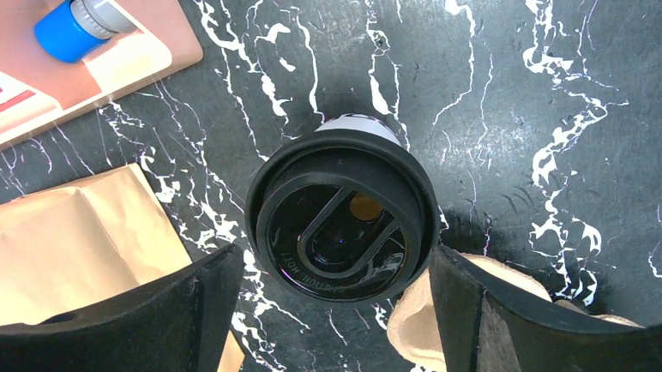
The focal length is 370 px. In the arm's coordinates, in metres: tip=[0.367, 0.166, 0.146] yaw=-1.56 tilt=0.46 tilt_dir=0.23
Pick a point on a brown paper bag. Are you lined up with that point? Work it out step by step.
Brown paper bag: pixel (83, 237)
Where the gripper would land: (338, 237)
Gap right in the picture ≈ -0.164 m
Gap up in the picture ≈ -0.030 m
Picture right, in the arm's axes = (cos(yaw), sin(yaw)) = (cos(-1.56), sin(-1.56)) = (0.011, -1.000)
Picture up, in the arm's axes = (-sin(yaw), cos(yaw)) = (1.000, 0.011)
Move = gap right · picture right + gap up · picture up = -0.164 · (0.011, -1.000) + (-0.030) · (1.000, 0.011) = (-0.032, 0.164) m
Target = tip + move = (0.367, 0.166) + (-0.032, 0.164) = (0.335, 0.330) m
Length of the move = √((-0.032)² + 0.164²) = 0.167 m
Lined up (within 0.02 m)? 0.167 ≥ 0.02, so no
